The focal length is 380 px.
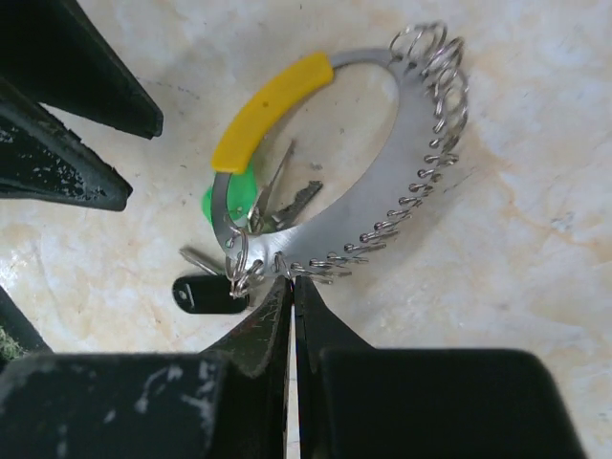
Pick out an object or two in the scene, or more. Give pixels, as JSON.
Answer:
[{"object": "keyring", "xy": [271, 110]}]

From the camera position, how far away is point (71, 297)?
0.21 m

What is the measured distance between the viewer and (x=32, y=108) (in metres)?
0.10

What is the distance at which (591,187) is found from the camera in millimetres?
185

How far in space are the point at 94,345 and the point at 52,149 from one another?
150 millimetres

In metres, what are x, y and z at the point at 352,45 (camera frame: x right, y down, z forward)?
(0.024, -0.096, 0.192)

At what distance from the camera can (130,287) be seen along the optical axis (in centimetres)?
21.1

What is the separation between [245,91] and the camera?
198mm

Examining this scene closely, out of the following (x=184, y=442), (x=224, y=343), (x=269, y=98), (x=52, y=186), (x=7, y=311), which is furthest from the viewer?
(x=7, y=311)

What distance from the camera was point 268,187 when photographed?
0.20m

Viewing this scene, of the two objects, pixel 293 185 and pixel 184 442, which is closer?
pixel 184 442

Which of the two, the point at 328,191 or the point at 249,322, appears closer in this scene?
the point at 249,322

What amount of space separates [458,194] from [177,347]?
17.3 cm

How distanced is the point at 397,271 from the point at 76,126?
194 mm

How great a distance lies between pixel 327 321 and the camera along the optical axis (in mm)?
97

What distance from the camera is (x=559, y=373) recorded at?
192 mm

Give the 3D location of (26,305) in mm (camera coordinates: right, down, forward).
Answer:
(-164, 43, 217)

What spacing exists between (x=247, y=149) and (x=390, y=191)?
0.07m
